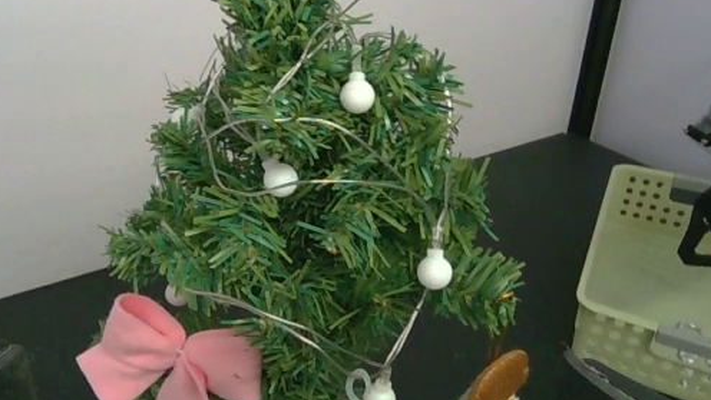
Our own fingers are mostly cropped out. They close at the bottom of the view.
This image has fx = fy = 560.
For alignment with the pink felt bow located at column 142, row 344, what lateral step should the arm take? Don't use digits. eight centimetres to the left
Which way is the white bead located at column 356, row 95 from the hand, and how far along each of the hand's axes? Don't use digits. three centimetres to the right, then zero centimetres up, then seventeen centimetres forward
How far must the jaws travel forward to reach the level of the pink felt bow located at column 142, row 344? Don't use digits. seventeen centimetres
